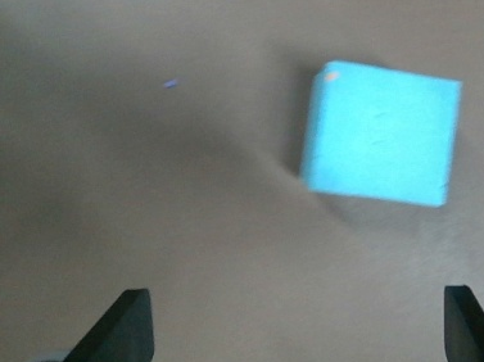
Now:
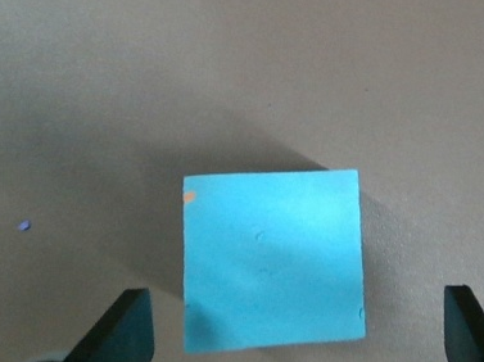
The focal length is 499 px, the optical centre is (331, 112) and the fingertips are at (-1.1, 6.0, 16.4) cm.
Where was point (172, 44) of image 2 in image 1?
out of view
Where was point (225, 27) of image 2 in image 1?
out of view
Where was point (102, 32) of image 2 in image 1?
out of view
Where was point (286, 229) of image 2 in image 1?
[399, 115]
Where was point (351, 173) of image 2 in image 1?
[453, 84]
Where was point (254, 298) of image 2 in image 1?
[366, 160]
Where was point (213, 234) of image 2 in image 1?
[346, 107]
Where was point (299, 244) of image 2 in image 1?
[406, 128]
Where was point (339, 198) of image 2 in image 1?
[442, 101]
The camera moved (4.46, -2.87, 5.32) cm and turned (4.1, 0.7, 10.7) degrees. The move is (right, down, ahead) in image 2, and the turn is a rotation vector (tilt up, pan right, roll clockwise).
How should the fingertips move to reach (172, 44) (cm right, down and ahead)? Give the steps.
Same point in image 1: out of view, so can't triangulate
Depth ≈ 23.6 cm
Right of the camera = (x − centre x) × depth / focal length = (172 − 331) × 23.6 / 499 = -7.5 cm
Down from the camera = (y − centre y) × depth / focal length = (44 − 112) × 23.6 / 499 = -3.2 cm
From the fingertips = (right, down, depth) − fingertips = (-7.5, -3.2, 23.6) − (-1.1, 6.0, 16.4) = (-6.4, -9.2, 7.2) cm
Between the fingers? no
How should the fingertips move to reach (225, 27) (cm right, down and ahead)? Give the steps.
Same point in image 1: out of view, so can't triangulate
Depth ≈ 24.0 cm
Right of the camera = (x − centre x) × depth / focal length = (225 − 331) × 24.0 / 499 = -5.1 cm
Down from the camera = (y − centre y) × depth / focal length = (27 − 112) × 24.0 / 499 = -4.1 cm
From the fingertips = (right, down, depth) − fingertips = (-5.1, -4.1, 24.0) − (-1.1, 6.0, 16.4) = (-4.0, -10.1, 7.6) cm
Between the fingers? no
